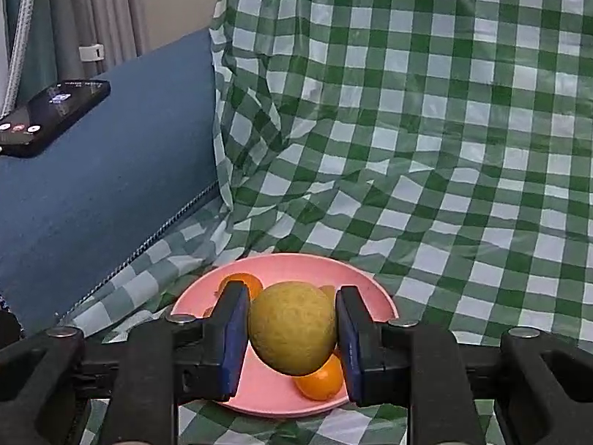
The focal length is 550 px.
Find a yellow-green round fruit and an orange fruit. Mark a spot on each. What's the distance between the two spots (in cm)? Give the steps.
Yellow-green round fruit: pixel (293, 318), depth ≈ 12.7 cm
Orange fruit: pixel (318, 387), depth ≈ 38.9 cm
Gap across the image ≈ 13.0 cm
Depth gap = 38.9 - 12.7 = 26.2 cm
Distance = √(gap across the image² + depth gap²) = √(13.0² + 26.2²) = 29.2 cm
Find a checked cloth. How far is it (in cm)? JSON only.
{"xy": [577, 99], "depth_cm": 68.0}
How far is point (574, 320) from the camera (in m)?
0.45
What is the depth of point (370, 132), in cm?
75.5
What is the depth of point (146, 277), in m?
0.49
